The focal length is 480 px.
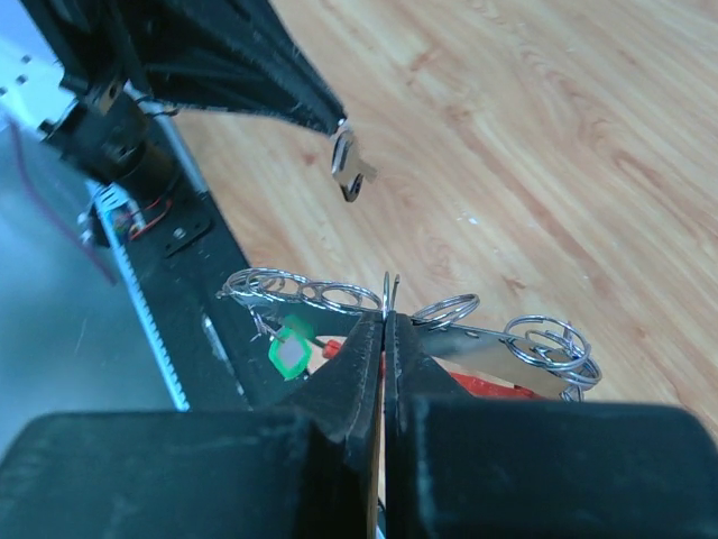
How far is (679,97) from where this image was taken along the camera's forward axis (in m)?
0.446

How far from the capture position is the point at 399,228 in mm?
483

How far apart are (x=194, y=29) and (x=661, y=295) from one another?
40.0 centimetres

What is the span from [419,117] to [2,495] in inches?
20.76

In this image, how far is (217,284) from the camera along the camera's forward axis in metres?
0.516

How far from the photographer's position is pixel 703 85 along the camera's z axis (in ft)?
1.453

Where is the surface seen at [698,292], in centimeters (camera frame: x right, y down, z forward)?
(28.5, 1.9, 38.8)

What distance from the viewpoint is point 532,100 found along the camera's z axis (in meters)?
0.489

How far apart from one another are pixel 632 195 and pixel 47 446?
487mm

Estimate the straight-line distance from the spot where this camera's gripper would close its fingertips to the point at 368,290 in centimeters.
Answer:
32.2

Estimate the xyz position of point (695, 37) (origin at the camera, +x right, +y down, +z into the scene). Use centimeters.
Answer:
(33.8, -23.3, 46.1)

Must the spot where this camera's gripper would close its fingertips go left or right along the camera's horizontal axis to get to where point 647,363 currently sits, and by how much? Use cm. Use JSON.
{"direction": "right", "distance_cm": 23.6}

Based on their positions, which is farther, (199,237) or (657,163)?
(199,237)

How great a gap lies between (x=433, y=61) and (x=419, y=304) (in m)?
0.283

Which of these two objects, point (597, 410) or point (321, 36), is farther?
point (321, 36)

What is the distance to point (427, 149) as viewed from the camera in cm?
50.4

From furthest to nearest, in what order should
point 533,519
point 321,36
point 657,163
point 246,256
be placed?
point 321,36
point 246,256
point 657,163
point 533,519

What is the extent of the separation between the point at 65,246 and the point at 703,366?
676mm

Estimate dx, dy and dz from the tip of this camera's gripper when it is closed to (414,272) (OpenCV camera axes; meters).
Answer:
(0.052, -0.014, 0.315)

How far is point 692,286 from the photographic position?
1.281ft

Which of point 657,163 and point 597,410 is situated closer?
point 597,410

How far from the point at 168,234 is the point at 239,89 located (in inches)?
14.97

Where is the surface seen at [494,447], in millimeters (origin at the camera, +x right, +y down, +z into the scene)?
(9, 12, 32)

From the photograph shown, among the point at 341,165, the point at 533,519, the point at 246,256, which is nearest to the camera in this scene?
the point at 533,519

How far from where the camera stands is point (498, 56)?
517 mm

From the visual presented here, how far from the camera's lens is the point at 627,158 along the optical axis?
441mm

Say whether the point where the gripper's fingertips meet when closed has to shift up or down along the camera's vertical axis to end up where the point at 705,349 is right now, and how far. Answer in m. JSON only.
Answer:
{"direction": "down", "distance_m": 0.048}
